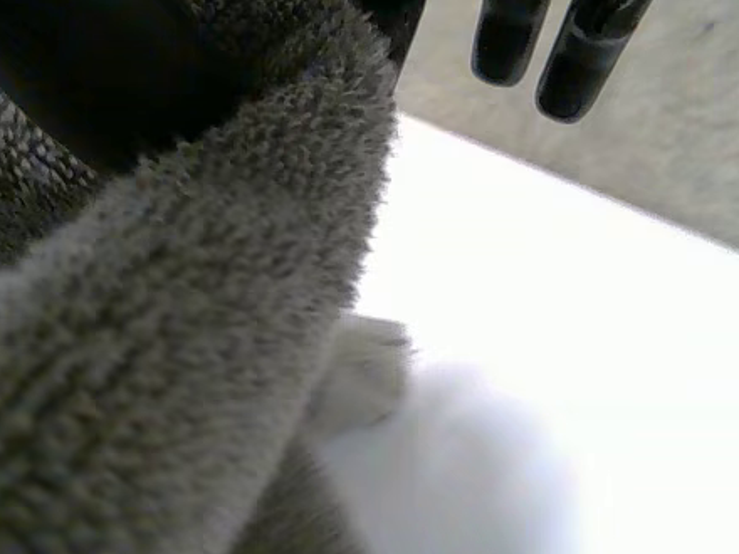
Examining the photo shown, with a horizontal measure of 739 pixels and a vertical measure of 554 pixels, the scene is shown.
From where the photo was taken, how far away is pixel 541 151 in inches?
24.85

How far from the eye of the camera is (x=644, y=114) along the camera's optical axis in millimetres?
576

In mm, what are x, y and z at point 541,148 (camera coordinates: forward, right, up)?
(631, 159, 120)

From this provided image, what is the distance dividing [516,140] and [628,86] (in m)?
0.108

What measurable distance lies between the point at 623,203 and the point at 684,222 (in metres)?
0.049

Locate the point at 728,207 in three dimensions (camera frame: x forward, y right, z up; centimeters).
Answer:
(55.8, 28.7, 5.6)

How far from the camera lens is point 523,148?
0.641 meters

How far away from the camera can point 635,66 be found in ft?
1.873

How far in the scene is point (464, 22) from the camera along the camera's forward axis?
644 millimetres

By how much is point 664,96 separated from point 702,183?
78 mm

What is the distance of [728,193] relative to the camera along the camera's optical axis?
557 mm

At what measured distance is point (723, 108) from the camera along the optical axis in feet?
1.784

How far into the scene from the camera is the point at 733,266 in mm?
528

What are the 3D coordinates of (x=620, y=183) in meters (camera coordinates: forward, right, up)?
(0.600, 0.219, 0.082)

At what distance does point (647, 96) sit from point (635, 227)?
0.375 feet

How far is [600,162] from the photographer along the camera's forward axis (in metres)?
0.605
